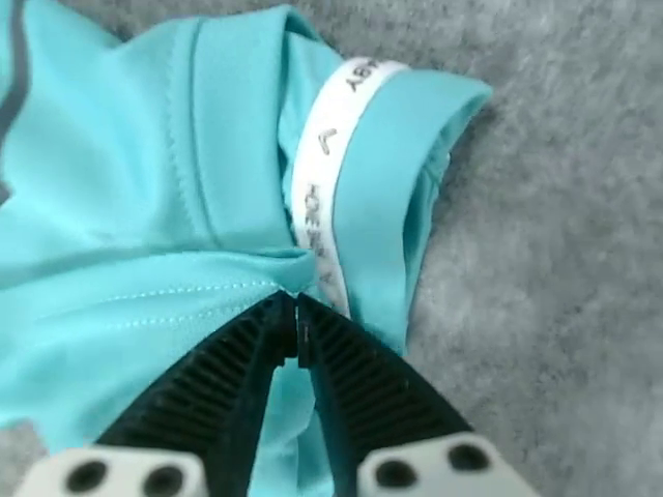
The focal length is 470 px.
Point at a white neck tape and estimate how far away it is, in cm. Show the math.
Location: (326, 176)
Opposite edges: (316, 263), (362, 58)
Apparent size = √((362 - 316)² + (263 - 58)²) = 210 px
Physical size ≈ 5.7 cm
Depth = focal length × physical size / apparent size = 470 × 5.7 / 210 = 12.8 cm
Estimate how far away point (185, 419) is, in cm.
8.7
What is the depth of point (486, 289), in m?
0.15
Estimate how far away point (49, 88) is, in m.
0.13
